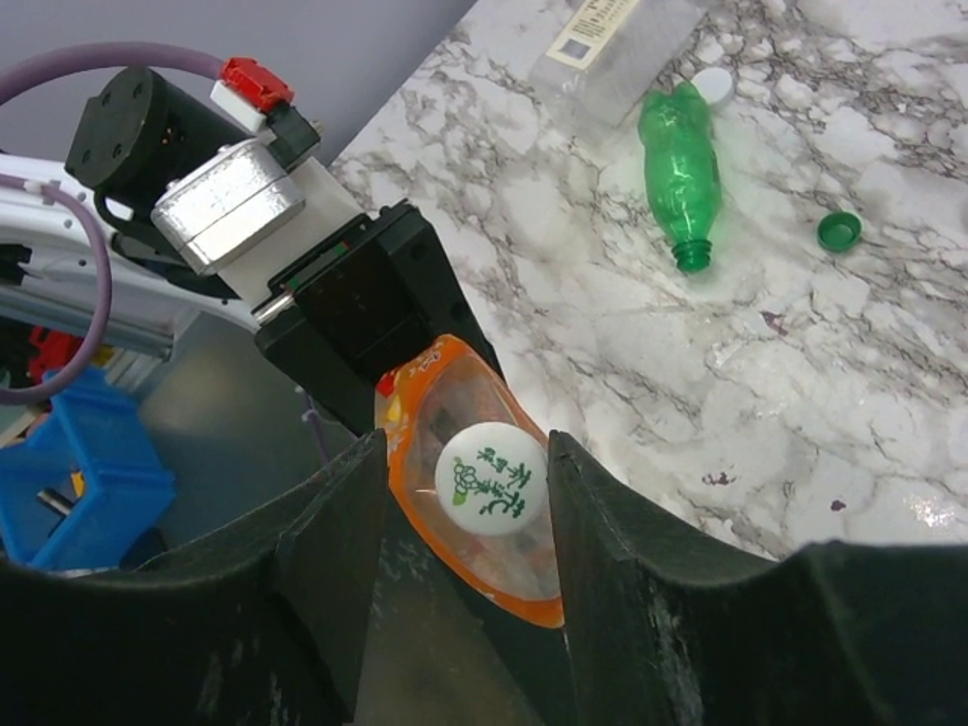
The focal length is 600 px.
Operator: Suppose a detector swapped the horizontal pixel positions of the small white cap at (492,468) and the slim green bottle at (684,188), with x growing rightward. Would the x-value it gives the small white cap at (492,468) be too small or too large?
Robot: too large
Operator: Reading the image from its top edge downward, does the slim green bottle at (684,188) come after the small white cap at (492,468)?
Robot: no
Operator: From the camera's view, which side of the slim green bottle at (684,188) should I push, left or right, to slide it away from the small white cap at (492,468)?
Robot: left
Operator: Would an on-camera flash light the slim green bottle at (684,188) less strongly than the small white cap at (492,468)?
Robot: yes
Operator: Under the rule 'ignore the slim green bottle at (684,188) unless it is the farther of it and the small white cap at (492,468) from the lens', is the slim green bottle at (684,188) ignored?
Robot: no
